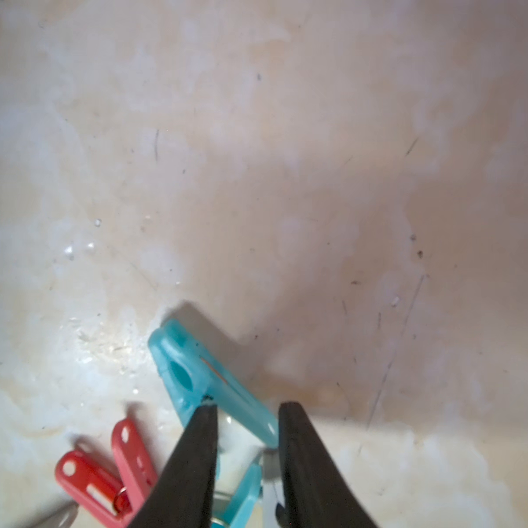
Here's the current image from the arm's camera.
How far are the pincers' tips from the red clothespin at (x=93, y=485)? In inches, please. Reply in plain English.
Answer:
The gap between the jaw tips and the red clothespin at (x=93, y=485) is about 2.9 inches.
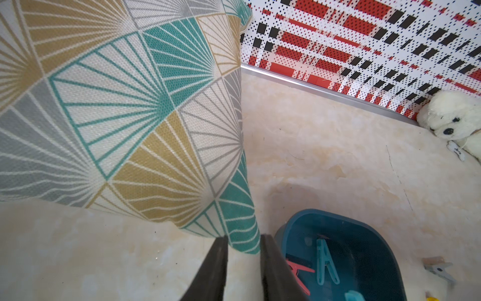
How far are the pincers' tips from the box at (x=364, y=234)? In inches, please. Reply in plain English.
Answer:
The gap between the jaw tips and the box at (x=364, y=234) is about 9.7 inches.
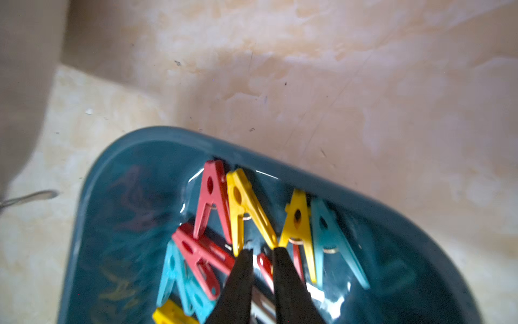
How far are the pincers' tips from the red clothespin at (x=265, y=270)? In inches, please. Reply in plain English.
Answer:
The gap between the jaw tips and the red clothespin at (x=265, y=270) is about 1.7 inches.
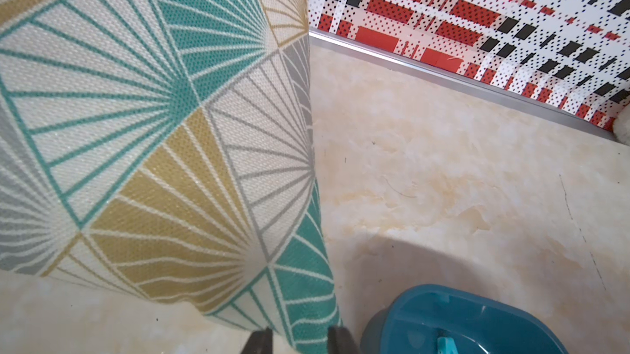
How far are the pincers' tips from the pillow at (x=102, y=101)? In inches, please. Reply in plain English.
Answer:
The gap between the jaw tips and the pillow at (x=102, y=101) is about 4.6 inches.
